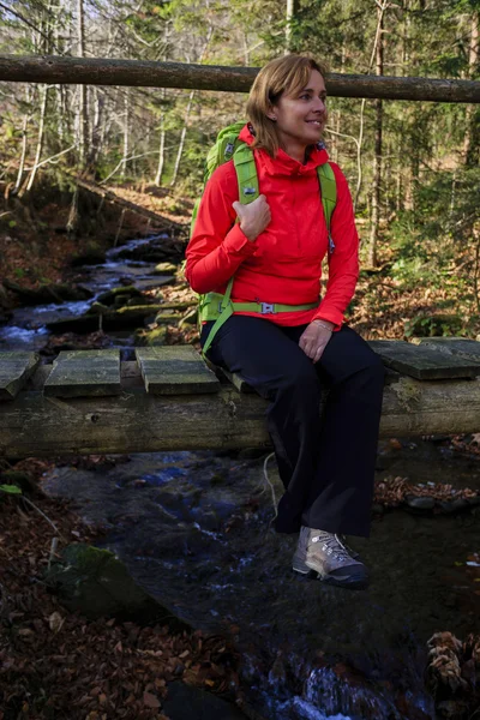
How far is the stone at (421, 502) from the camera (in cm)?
607.0
